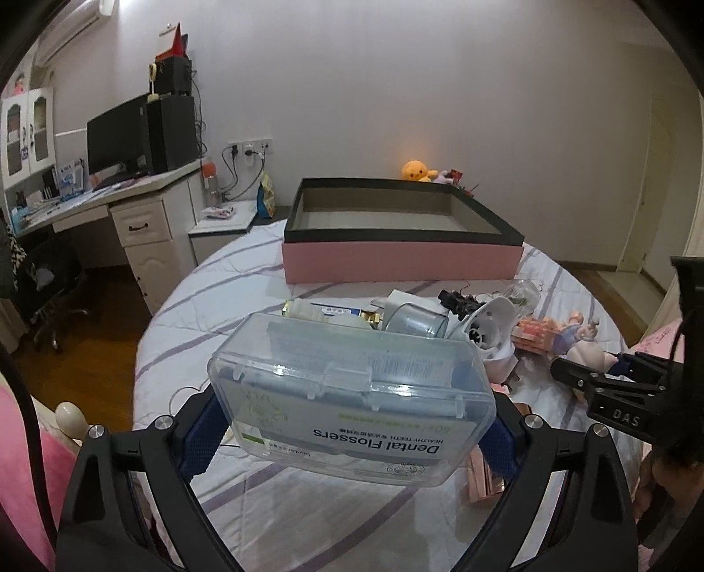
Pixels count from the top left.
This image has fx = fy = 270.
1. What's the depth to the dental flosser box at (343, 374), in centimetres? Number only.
7.5
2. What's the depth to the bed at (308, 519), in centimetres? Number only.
9.9
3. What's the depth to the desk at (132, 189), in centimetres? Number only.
75.7
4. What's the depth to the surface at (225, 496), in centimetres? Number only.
10.3
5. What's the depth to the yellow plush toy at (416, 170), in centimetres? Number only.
119.3
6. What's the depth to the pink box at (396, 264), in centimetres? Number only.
27.0
